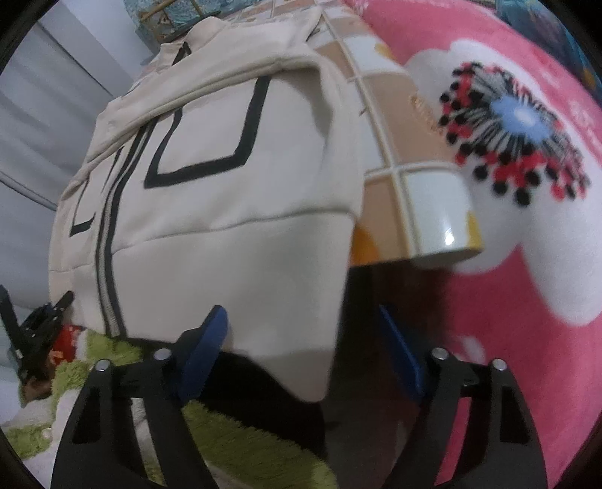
Distance of the point at [233, 284] from the lens?
[a] 0.132 metres [b] 0.088 metres
[a]
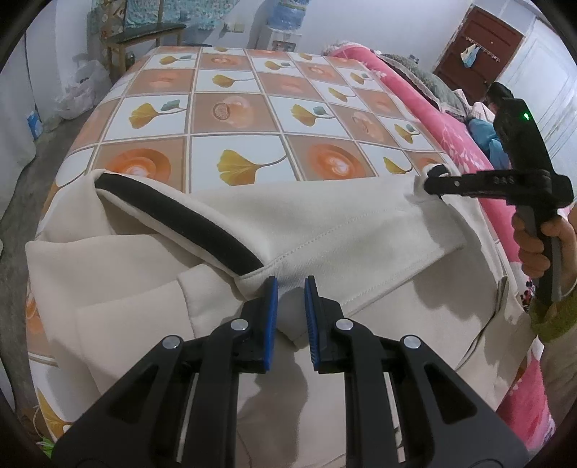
Distance of the point at [457, 131] from the lens?
[a] 0.436 metres [b] 0.917 metres
[a]
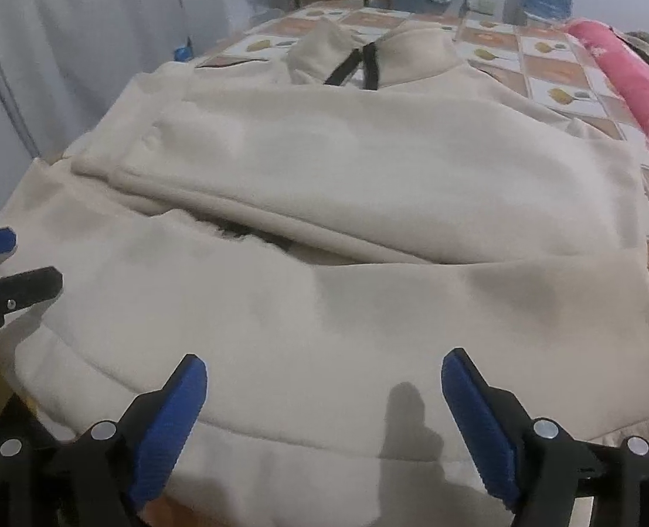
Distance of the point at [212, 232] from the lens?
[a] 0.193 metres [b] 0.114 metres
[a]
